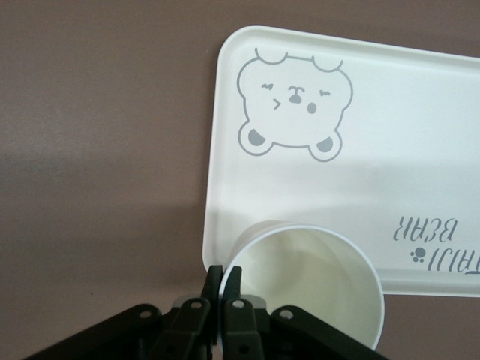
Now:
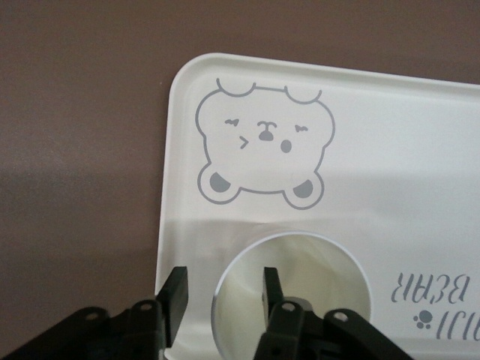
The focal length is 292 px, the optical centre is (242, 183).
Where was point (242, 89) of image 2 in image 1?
[276, 58]
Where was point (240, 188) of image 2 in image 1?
[273, 143]
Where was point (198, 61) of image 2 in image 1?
[241, 33]
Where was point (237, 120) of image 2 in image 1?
[271, 84]
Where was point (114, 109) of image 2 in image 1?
[167, 73]
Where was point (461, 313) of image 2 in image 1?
[449, 249]
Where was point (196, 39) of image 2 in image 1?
[237, 12]
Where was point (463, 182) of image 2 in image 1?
[457, 142]
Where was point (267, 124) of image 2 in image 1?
[296, 88]
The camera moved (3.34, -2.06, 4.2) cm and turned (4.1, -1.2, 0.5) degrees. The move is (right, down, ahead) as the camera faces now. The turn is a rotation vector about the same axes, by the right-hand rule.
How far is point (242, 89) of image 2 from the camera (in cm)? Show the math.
In image 1: (276, 58)
Lens distortion: small
With the camera's turn undone = (276, 58) rotated by (-4.1, 1.2, -0.5) degrees = (280, 81)
Parallax in x = 280 - 242 = 38 px
Pixels from centre = 280 - 242 = 38 px
Depth = (focal length × move right - pixels from centre × move ahead) / parallax = (292 × 3.34 - 38 × 4.2) / 38 = (975.28 - 159.6) / 38 = 815.68 / 38 = 21.5 cm
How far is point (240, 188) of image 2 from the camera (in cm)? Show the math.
In image 1: (273, 143)
Lens distortion: small
With the camera's turn undone = (273, 143) rotated by (-4.1, 1.2, -0.5) degrees = (279, 164)
Parallax in x = 279 - 240 = 39 px
Pixels from centre = 279 - 242 = 37 px
Depth = (focal length × move right - pixels from centre × move ahead) / parallax = (292 × 3.34 - 37 × 4.2) / 39 = (975.28 - 155.4) / 39 = 819.88 / 39 = 21.0 cm
